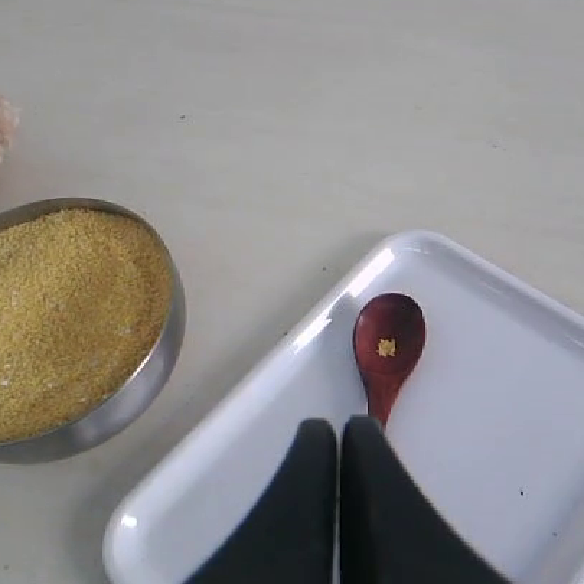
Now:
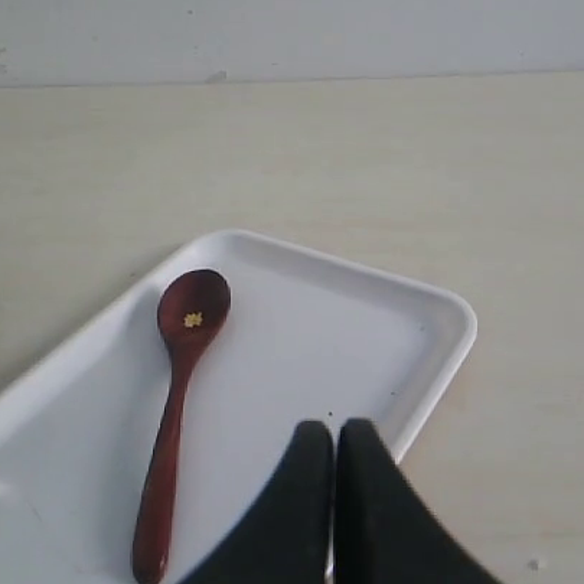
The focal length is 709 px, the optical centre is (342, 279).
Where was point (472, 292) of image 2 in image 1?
out of view
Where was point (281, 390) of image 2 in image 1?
[474, 451]
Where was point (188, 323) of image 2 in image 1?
[381, 351]
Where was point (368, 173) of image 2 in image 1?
[578, 156]
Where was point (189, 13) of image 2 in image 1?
out of view
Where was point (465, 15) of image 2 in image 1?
out of view
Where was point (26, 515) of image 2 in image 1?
hidden
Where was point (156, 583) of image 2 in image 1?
out of view
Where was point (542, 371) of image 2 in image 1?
out of view
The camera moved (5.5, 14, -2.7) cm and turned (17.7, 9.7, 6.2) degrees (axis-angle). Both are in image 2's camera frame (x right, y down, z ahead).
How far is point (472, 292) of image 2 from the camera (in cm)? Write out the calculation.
Match in image 1: out of view, so can't triangulate
Depth: about 42.0 cm
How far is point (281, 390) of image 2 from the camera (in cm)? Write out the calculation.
Match in image 1: (474, 451)
Lens distortion: small
Without the rotation = (474, 451) rotated by (-17.7, -9.7, -6.2) degrees = (393, 693)
Shift in y = 693 - 390 = 303 px
Pixels from centre = 693 - 279 = 414 px
Depth = (focal length * move down - pixels from centre * move ahead) / shift = (709 * 14 - 414 * (-2.7)) / 303 = (9926 - (-1117.8)) / 303 = 11043.8 / 303 = 36.4 cm
